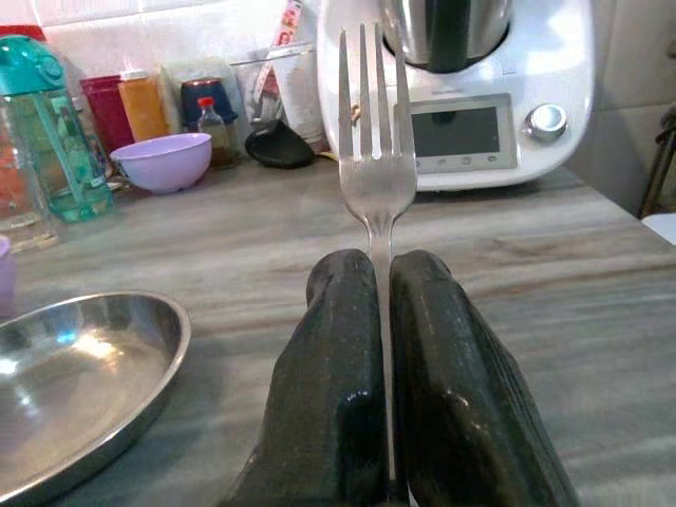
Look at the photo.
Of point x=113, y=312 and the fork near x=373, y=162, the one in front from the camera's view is the fork near x=373, y=162.
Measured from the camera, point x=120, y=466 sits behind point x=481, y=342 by 0.127 meters.
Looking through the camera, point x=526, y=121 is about 0.422 meters away.
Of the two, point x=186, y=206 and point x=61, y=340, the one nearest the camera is point x=61, y=340.
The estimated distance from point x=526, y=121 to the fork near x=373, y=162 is 0.356 meters.
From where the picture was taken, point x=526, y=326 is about 0.245 meters away.
